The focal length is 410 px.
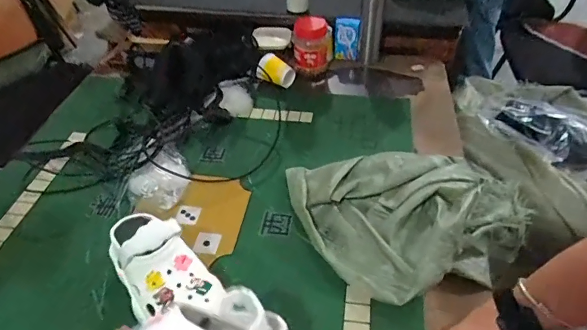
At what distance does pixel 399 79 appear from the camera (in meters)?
1.212

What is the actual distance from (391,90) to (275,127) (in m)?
0.351

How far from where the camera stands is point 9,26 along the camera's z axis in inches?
66.78

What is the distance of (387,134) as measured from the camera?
3.386 feet

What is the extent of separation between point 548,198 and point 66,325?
41.10 inches

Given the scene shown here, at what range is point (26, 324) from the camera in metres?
0.672

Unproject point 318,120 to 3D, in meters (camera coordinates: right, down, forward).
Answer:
(0.060, -0.109, 1.019)

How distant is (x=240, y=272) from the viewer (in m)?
0.728

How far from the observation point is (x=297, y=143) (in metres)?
1.054

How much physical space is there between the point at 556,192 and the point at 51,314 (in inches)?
43.41

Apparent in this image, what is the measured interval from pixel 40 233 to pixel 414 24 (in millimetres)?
1132

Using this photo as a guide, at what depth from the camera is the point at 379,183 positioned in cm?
80.1

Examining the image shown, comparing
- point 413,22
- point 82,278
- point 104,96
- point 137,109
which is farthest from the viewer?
point 413,22

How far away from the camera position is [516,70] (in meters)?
2.119

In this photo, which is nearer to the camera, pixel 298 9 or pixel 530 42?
pixel 298 9

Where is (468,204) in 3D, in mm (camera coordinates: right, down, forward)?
(317, 71, 751)

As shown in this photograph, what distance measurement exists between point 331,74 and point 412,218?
0.585m

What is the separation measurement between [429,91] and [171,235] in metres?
0.824

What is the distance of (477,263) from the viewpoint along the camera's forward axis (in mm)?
715

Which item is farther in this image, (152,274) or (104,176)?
(104,176)

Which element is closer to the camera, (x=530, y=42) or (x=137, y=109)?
(x=137, y=109)

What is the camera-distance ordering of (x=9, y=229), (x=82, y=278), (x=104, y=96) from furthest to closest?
(x=104, y=96), (x=9, y=229), (x=82, y=278)

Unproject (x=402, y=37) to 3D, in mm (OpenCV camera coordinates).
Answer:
(329, -383, 1248)
